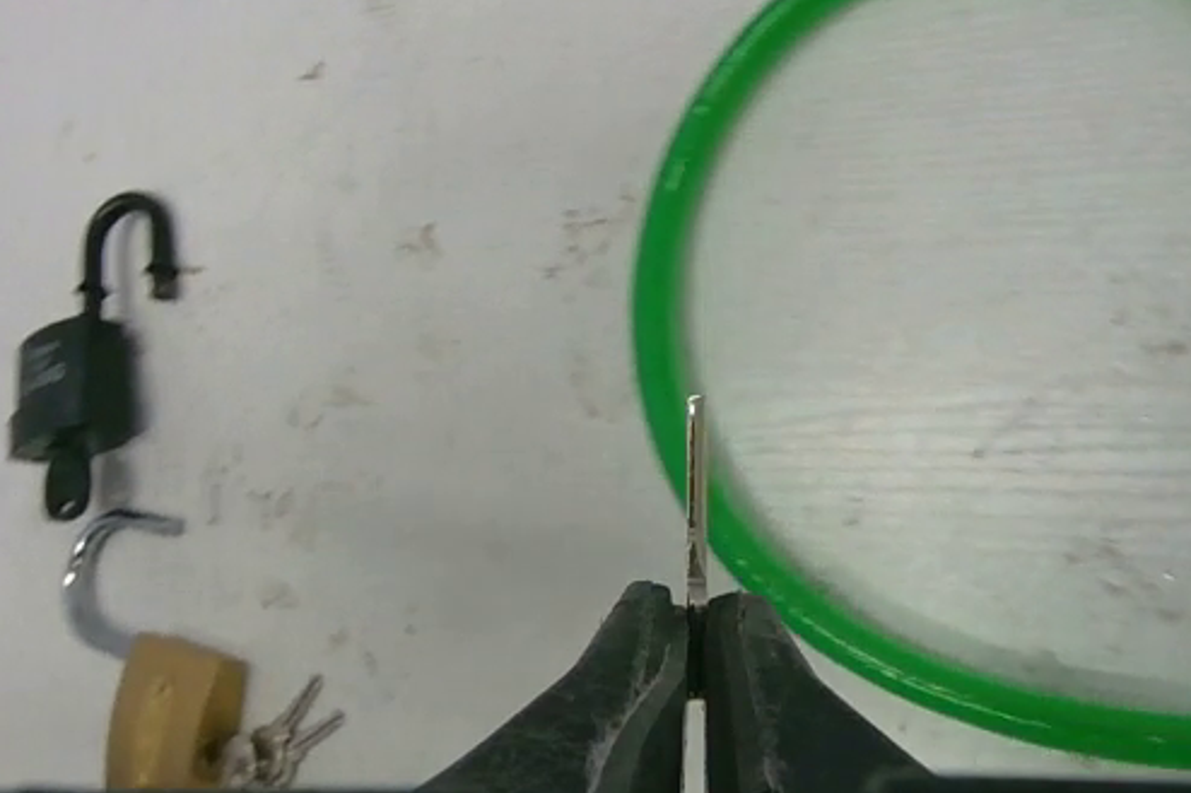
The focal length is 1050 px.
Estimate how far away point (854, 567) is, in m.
0.268
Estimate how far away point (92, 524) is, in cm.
42.0
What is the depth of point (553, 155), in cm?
32.9
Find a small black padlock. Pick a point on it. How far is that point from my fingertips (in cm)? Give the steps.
Where the fingertips would meet: at (694, 606), depth ≈ 14.9 cm
Small black padlock: at (75, 384), depth ≈ 40.1 cm
Forward = object depth - fingertip depth = 40.1 - 14.9 = 25.2 cm
Right of the fingertips ≈ -24.4 cm
Down from the fingertips ≈ -5.4 cm
Straight-line distance = √(forward² + right² + down²) = √(25.2² + (-24.4)² + (-5.4)²) = 35.5 cm
